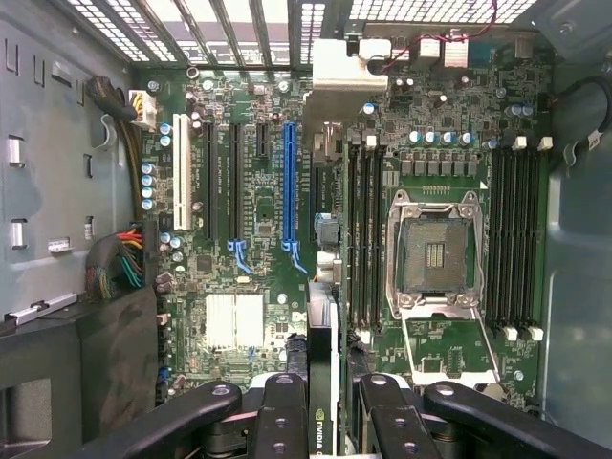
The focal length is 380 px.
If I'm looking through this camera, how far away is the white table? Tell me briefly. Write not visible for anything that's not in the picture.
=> not visible
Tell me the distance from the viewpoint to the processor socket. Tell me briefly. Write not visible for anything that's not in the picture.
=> Maybe 11.7 inches.
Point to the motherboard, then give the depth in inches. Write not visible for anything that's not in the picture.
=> 248,190, 11.6 inches
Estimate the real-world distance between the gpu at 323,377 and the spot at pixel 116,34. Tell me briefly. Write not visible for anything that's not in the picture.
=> Roughly 9.3 inches.
